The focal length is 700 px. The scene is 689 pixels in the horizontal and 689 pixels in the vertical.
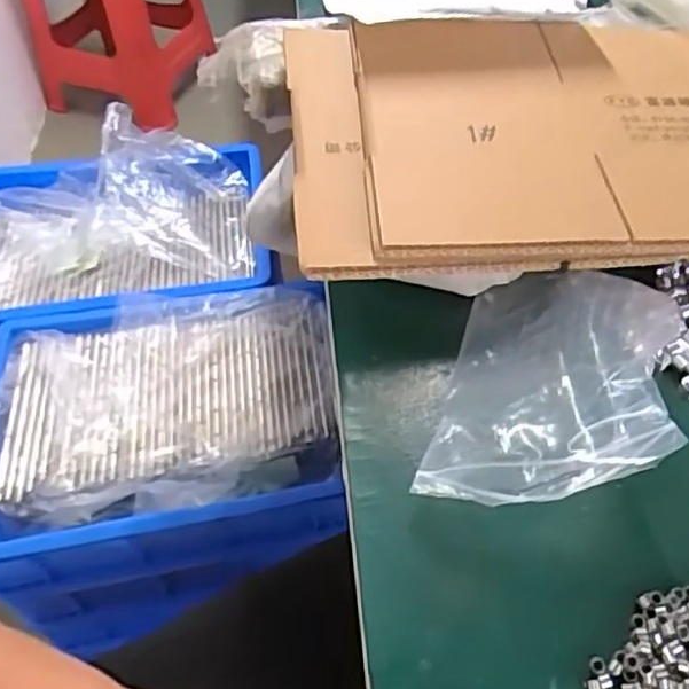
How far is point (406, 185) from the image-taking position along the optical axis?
0.50 m

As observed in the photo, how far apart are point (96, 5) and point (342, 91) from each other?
164.5cm

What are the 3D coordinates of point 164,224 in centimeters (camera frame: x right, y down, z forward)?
(-23.9, -16.5, 97.9)

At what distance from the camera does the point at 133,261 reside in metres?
1.00

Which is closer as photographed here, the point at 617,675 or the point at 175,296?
the point at 617,675

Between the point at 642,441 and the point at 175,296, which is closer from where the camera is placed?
the point at 642,441

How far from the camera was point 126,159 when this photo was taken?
1.02 metres

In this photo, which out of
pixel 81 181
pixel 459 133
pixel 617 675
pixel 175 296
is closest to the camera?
pixel 617 675

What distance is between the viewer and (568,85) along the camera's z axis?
0.54 m

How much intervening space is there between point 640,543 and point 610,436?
6.8 centimetres

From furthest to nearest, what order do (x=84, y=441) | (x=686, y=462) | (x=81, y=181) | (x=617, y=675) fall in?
(x=81, y=181) > (x=84, y=441) > (x=686, y=462) > (x=617, y=675)

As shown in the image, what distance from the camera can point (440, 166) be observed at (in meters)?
0.50

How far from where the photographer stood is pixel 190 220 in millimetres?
1011

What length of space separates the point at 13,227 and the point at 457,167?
76.6 cm

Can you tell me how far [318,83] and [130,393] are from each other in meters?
0.48

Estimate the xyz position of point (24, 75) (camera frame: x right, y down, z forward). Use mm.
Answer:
(-909, -780, 2103)

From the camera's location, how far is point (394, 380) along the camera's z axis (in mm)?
457

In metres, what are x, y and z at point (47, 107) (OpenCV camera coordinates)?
(-0.863, -0.703, 2.151)

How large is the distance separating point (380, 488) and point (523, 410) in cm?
9.1

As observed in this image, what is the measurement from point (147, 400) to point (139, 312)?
135 millimetres

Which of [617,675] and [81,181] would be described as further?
[81,181]

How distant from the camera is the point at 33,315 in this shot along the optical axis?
37.70 inches

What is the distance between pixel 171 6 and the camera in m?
2.10
